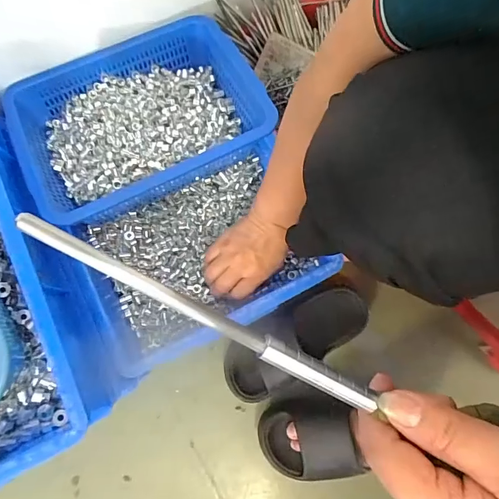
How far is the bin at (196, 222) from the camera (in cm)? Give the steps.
Edges: (121, 355), (340, 262)
Real span ~ 32.6 cm
Span in pixels = sqrt((340 - 121)**2 + (355 - 262)**2) = 238 px
Focal length ~ 400 px
Distance from the camera = focal length * real span / span in pixels = 400 * 32.6 / 238 = 54.8 cm
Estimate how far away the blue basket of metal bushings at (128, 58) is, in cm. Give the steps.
Edges: (20, 167), (257, 77)
Real span ~ 34.0 cm
Span in pixels = sqrt((257 - 20)**2 + (167 - 77)**2) = 254 px
Distance from the camera = focal length * real span / span in pixels = 400 * 34.0 / 254 = 53.5 cm
